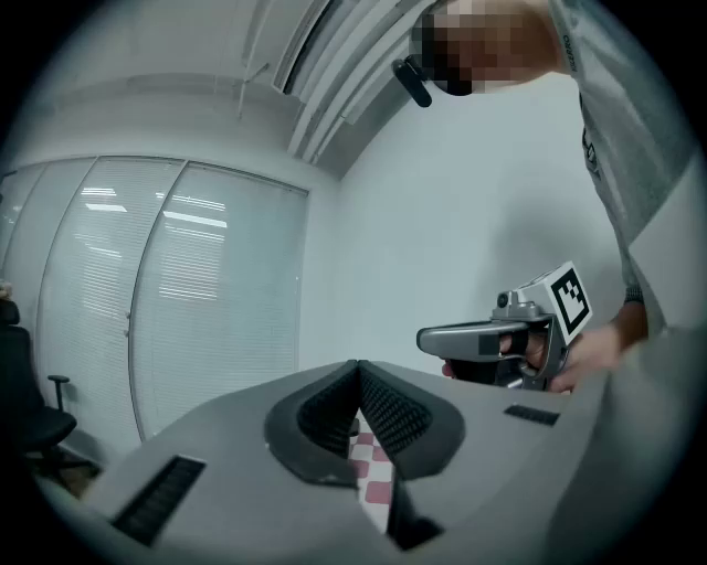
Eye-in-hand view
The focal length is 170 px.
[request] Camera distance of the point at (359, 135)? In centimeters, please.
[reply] Roughly 141.9 cm from the viewpoint.
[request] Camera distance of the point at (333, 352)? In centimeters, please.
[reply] 111.8 cm from the camera.
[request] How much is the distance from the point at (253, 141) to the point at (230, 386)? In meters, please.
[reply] Around 1.913 m, point to point.
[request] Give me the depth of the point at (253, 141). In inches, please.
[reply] The point at (253, 141) sits about 43.5 in away.
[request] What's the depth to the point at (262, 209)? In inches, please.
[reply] Depth: 43.1 in.
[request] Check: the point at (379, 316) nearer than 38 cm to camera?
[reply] No
